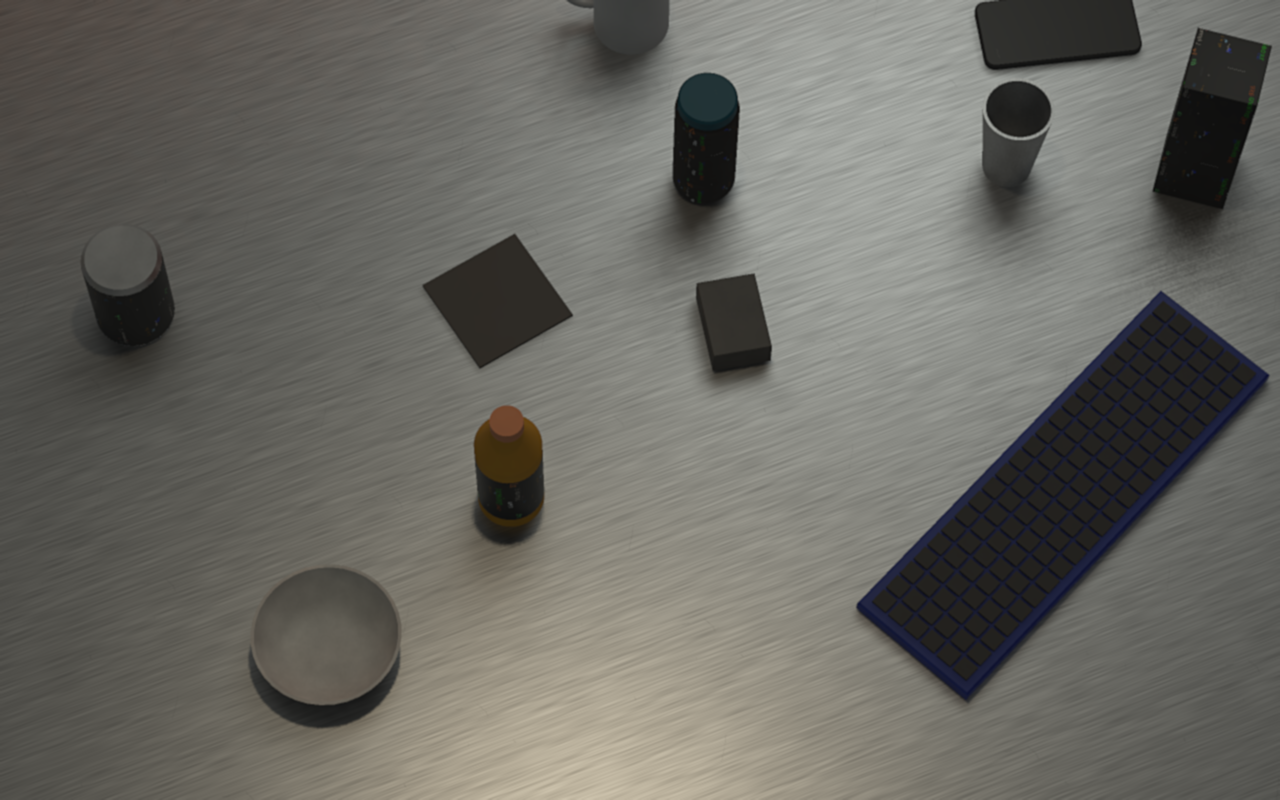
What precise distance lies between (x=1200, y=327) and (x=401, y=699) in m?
0.82

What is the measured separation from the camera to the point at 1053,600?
306.7 cm

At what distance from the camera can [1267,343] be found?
3.20 m

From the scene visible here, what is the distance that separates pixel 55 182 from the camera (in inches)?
128.41

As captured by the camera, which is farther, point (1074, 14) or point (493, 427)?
point (1074, 14)

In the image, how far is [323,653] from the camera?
3.05 m

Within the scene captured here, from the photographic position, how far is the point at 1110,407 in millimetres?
3148

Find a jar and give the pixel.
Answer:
(705, 138)

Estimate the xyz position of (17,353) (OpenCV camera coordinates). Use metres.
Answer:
(-0.580, -0.043, 3.182)

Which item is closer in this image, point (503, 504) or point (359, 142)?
point (503, 504)

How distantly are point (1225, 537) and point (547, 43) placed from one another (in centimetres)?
81.4

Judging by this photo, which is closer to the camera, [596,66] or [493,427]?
[493,427]

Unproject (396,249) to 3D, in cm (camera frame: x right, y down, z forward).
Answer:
(-23.1, -14.3, 323.3)

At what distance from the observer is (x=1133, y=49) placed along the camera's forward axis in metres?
3.33

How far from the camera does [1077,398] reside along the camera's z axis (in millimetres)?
3152

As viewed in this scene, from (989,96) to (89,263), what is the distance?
847 mm

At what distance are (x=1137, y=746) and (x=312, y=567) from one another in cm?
75.0

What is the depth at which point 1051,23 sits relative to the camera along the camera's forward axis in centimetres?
333.9
